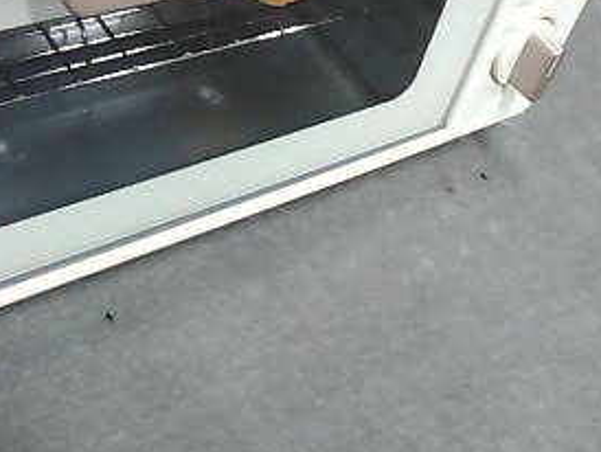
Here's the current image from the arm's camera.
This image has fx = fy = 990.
closest to cam between the grey table at <584, 343> and the point at <240, 446>? point at <240, 446>
Tell me how far into the scene the point at <55, 44> sits, measured from the camera. Give it in centimetres. Number only. 42.7
I'd like the distance from the camera to the point at <99, 306>. Give it in centimetres. Number only. 42.6
